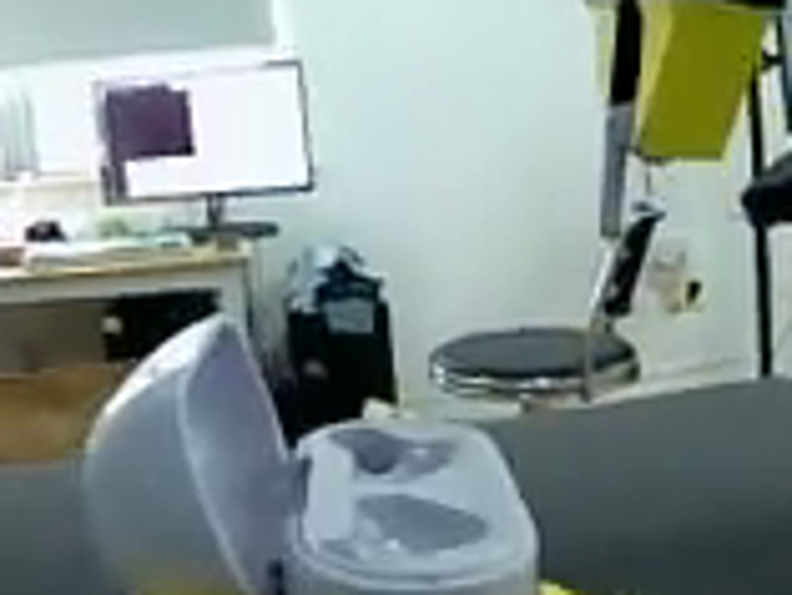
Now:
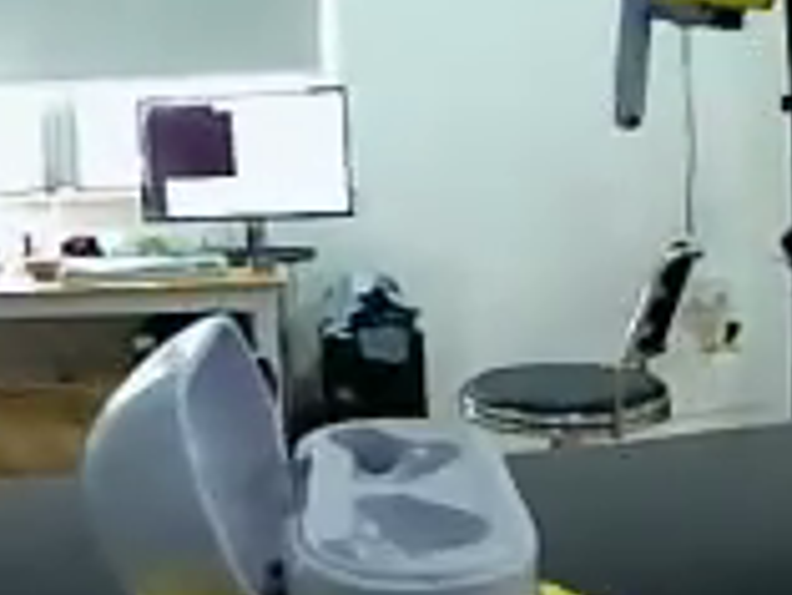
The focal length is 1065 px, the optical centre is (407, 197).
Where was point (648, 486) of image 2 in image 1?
[625, 457]
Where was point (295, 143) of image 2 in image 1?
[253, 119]
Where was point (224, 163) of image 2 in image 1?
[183, 142]
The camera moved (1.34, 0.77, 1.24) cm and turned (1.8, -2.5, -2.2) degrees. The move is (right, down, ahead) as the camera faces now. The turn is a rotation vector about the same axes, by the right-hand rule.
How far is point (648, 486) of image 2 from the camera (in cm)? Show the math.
In image 1: (625, 457)
Lens distortion: too large to triangulate
Depth: about 64.1 cm
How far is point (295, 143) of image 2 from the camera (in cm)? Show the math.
In image 1: (253, 119)
Lens distortion: small
Corrected for the turn = (253, 119) rotated by (-1.8, 2.5, 2.2) degrees = (303, 148)
Shift in x = 303 - 295 = 8 px, too small to triangulate
Depth: about 248.3 cm
